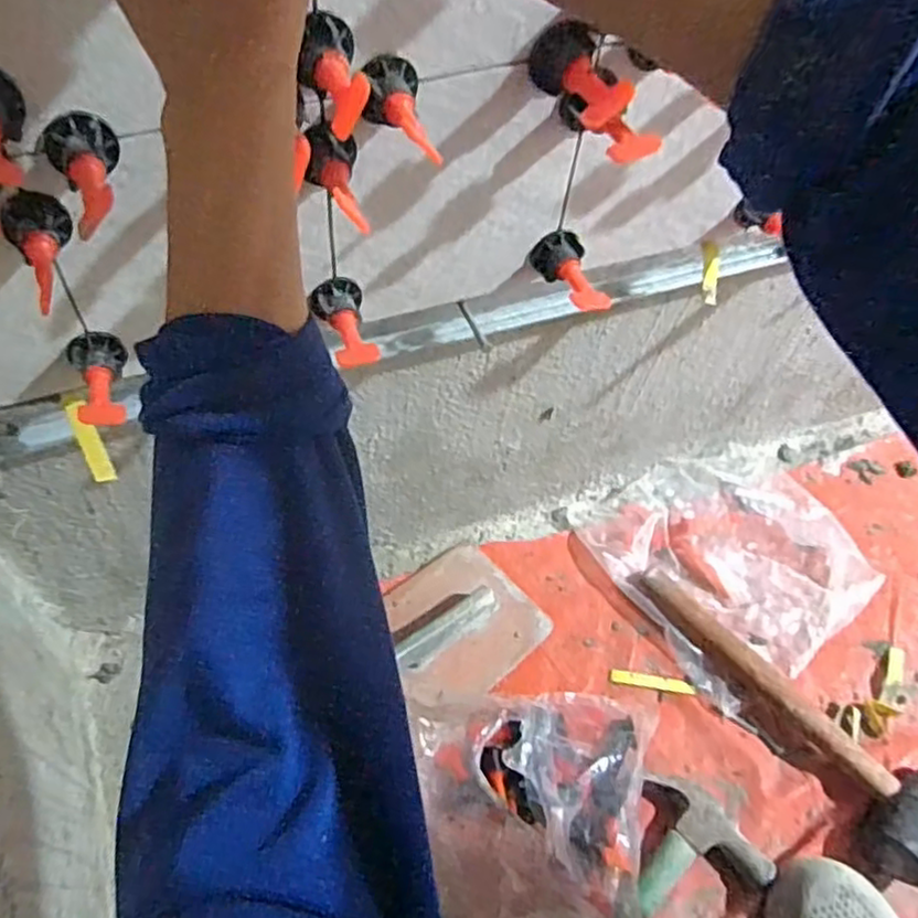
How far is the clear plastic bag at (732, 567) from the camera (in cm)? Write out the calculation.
Opposite edges: (633, 481), (795, 682)
Actual size ≈ 27.7 cm
Size in the image = √((795 − 633)² + (682 − 481)²) = 258 px
Focal length ≈ 740 px
Depth = focal length × actual size ÷ size in the image = 740 × 27.7 ÷ 258 = 79.4 cm
